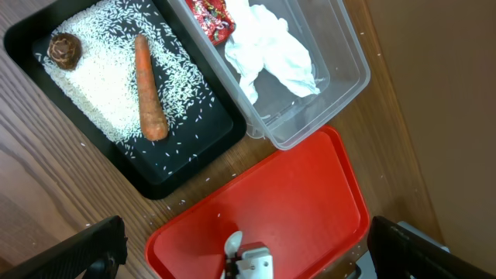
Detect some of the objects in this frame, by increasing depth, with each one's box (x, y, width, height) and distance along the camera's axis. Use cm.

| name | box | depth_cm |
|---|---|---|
| brown shiitake mushroom | [47, 33, 35, 37] | 30.1 |
| white rice | [43, 0, 162, 143] | 34.2 |
| orange carrot | [135, 34, 33, 107] | 34.2 |
| red snack wrapper | [185, 0, 51, 45] | 34.9 |
| white tissue | [225, 0, 95, 104] | 36.6 |
| black tray | [4, 0, 242, 199] | 39.3 |
| clear plastic container | [168, 0, 202, 150] | 40.6 |
| red tray | [145, 126, 225, 153] | 50.5 |

